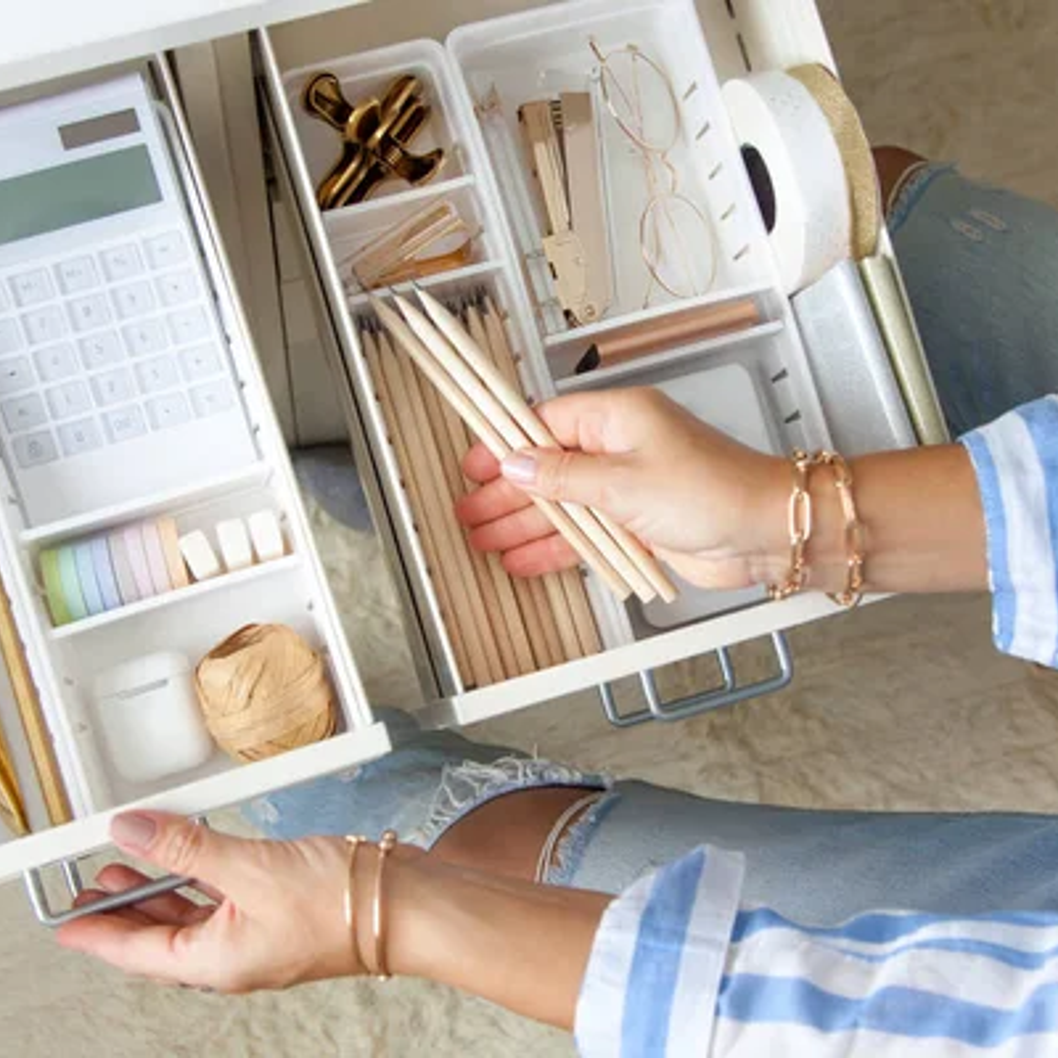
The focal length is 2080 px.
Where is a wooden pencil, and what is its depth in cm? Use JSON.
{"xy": [493, 564], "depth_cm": 94.1}
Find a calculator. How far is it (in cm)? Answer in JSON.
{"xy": [80, 300], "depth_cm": 92.2}
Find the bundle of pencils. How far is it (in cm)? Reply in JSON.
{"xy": [432, 440], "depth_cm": 94.8}
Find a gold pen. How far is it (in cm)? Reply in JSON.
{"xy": [19, 675], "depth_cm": 93.8}
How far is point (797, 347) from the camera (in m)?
0.970
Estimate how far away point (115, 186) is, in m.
0.917
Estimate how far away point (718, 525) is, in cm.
88.3
